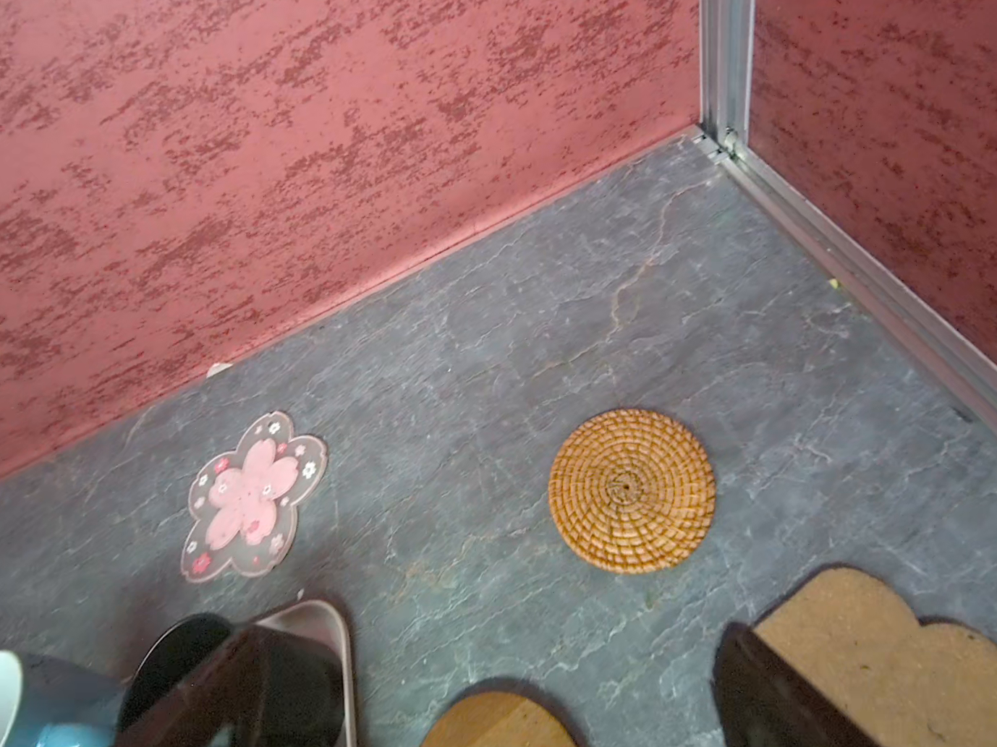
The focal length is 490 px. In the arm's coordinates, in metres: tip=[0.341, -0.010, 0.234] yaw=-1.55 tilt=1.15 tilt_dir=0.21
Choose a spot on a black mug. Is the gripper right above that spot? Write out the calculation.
Black mug: pixel (305, 706)
Where the gripper would land: (644, 737)
Error right in the picture ≈ -0.189 m
Error up in the picture ≈ 0.013 m
Picture right, in the arm's axes = (cos(yaw), sin(yaw)) = (cos(-1.55), sin(-1.55)) = (0.021, -1.000)
Picture up, in the arm's axes = (-sin(yaw), cos(yaw)) = (1.000, 0.021)
Move = error right · picture right + error up · picture up = -0.189 · (0.021, -1.000) + 0.013 · (1.000, 0.021) = (0.009, 0.189) m
Target = tip + move = (0.341, -0.010) + (0.009, 0.189) = (0.350, 0.179) m
Distance to move = √(0.009² + 0.189²) = 0.189 m
Lined up (within 0.02 m)? 0.189 ≥ 0.02, so no
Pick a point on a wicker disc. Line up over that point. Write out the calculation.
Wicker disc: pixel (633, 498)
Where the gripper would land: (644, 737)
Error right in the picture ≈ 0.017 m, ignoring height (the point only appears left of the landing spot because of the viewpoint)
Error up in the picture ≈ 0.121 m
Picture right, in the arm's axes = (cos(yaw), sin(yaw)) = (cos(-1.55), sin(-1.55)) = (0.021, -1.000)
Picture up, in the arm's axes = (-sin(yaw), cos(yaw)) = (1.000, 0.021)
Move = error right · picture right + error up · picture up = 0.017 · (0.021, -1.000) + 0.121 · (1.000, 0.021) = (0.121, -0.014) m
Target = tip + move = (0.341, -0.010) + (0.121, -0.014) = (0.462, -0.024) m
Distance to move = √(0.121² + (-0.014)²) = 0.122 m
Lined up already (within 0.02 m)? 0.122 ≥ 0.02, so no
